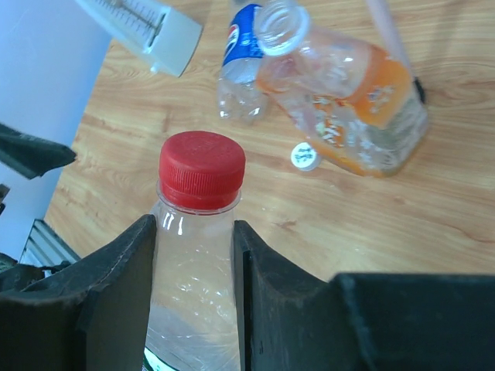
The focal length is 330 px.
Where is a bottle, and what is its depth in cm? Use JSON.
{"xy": [191, 343], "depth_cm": 14.4}
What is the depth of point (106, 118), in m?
0.692
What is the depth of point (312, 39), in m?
0.190
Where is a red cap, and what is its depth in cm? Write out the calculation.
Pixel: (203, 158)
Edges: (159, 164), (243, 176)
Apparent size = √((243 - 159)² + (176 - 164)²) = 85 px
Actual size ≈ 3.0 cm
Depth = focal length · actual size / apparent size = 330 · 3.0 / 85 = 11.6 cm
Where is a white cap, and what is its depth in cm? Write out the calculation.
Pixel: (305, 158)
Edges: (294, 147), (315, 168)
Apparent size = √((315 - 294)² + (168 - 147)²) = 30 px
Actual size ≈ 3.2 cm
Depth = focal length · actual size / apparent size = 330 · 3.2 / 30 = 35.2 cm
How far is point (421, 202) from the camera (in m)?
0.281
